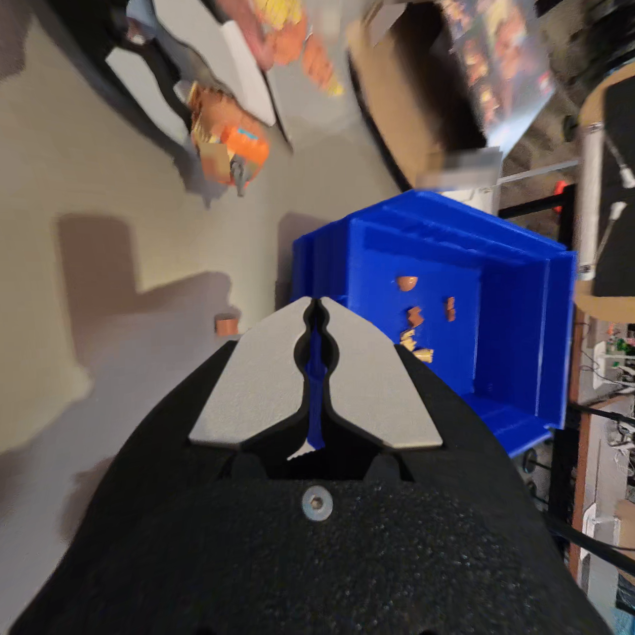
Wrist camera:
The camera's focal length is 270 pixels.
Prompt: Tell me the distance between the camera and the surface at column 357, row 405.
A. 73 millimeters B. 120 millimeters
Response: A

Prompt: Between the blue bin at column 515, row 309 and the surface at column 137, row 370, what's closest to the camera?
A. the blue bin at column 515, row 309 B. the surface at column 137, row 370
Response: B

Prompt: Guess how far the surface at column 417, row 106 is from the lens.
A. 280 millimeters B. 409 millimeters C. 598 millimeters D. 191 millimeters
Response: B

